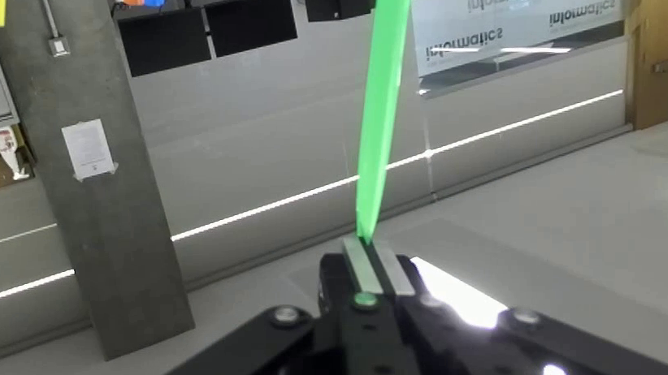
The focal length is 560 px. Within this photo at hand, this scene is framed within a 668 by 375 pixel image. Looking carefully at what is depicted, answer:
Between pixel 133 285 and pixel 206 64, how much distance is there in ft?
4.859

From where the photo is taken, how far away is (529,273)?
3086mm

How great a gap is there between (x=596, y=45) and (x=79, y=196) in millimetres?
4312

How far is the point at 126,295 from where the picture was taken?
10.365 feet

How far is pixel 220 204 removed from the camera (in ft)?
12.585

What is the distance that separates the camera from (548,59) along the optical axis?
15.867ft

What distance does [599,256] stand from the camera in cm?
320.7

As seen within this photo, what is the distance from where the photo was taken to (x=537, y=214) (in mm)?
3928

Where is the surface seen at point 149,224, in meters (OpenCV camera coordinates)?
(-1.073, 0.215, 3.127)

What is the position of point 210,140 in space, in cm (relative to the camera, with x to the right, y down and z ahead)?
(-83.5, -31.7, 369.8)

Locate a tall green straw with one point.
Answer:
(387, 77)

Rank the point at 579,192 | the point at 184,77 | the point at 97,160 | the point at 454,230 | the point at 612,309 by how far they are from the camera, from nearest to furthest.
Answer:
the point at 612,309, the point at 97,160, the point at 184,77, the point at 454,230, the point at 579,192

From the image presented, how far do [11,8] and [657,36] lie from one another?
504.2 centimetres

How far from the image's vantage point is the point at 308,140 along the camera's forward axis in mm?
4021

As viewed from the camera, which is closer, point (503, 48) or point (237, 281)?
point (237, 281)

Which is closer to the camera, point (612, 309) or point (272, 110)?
point (612, 309)

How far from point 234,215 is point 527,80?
265.3 centimetres

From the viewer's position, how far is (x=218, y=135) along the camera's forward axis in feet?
12.164
